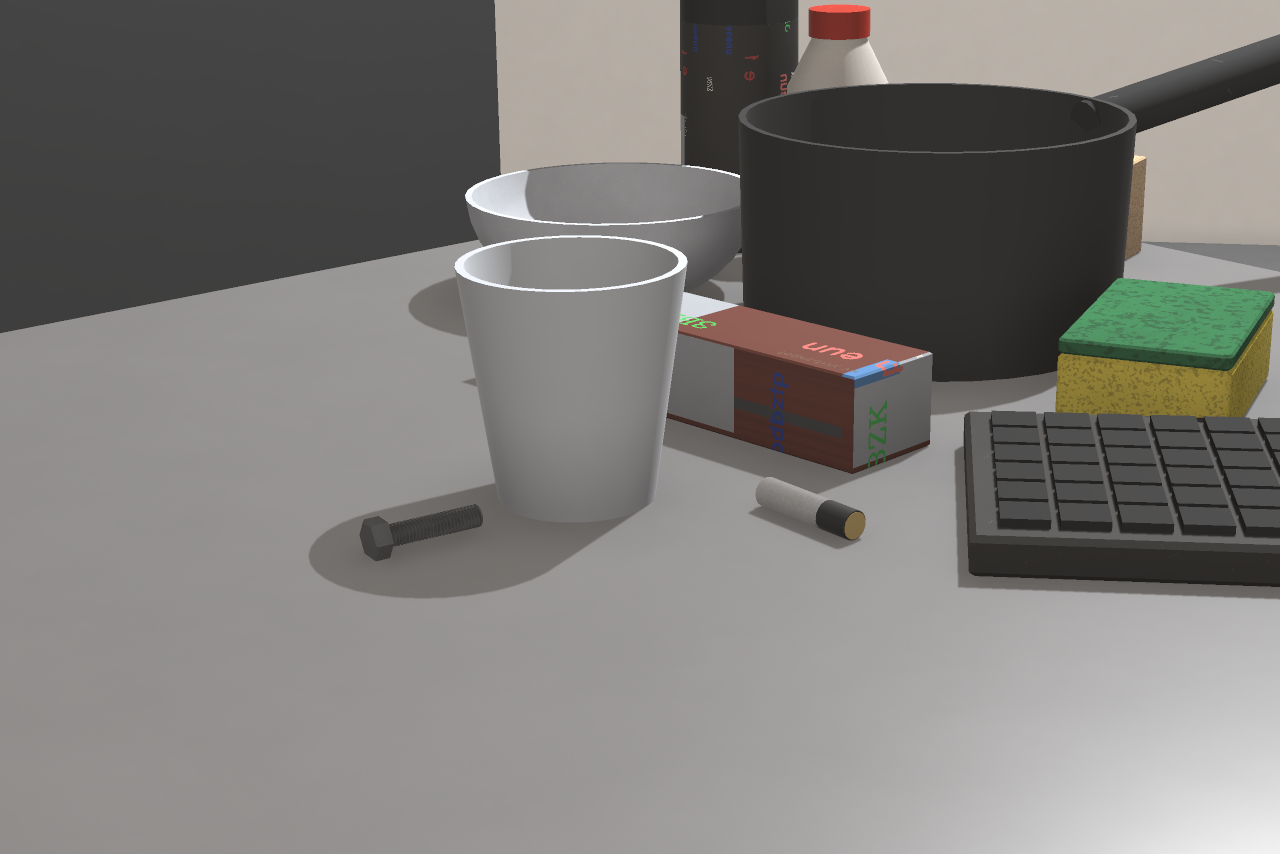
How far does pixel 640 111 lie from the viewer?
4626mm

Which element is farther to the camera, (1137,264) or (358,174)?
(358,174)

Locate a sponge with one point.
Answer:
(1166, 351)

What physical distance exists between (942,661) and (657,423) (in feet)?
0.510

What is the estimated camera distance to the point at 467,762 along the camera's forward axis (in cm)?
56.0

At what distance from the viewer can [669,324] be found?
0.715 meters

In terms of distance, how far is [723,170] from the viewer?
3.523 ft

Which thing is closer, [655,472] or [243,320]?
[655,472]

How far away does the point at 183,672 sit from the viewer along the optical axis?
24.24 inches

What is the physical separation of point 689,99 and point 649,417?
38.9 cm

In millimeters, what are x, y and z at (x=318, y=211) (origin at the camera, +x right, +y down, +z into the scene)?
(-219, -147, 1451)

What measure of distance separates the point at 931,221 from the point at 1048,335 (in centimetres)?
7.3

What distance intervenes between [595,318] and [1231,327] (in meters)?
0.267

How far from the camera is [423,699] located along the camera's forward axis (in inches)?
23.48

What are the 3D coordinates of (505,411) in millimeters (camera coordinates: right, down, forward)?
(-45, -5, 716)

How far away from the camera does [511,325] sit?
27.49 inches

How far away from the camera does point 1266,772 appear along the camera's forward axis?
54.8cm

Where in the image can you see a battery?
[811,508]

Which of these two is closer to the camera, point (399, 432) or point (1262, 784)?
point (1262, 784)
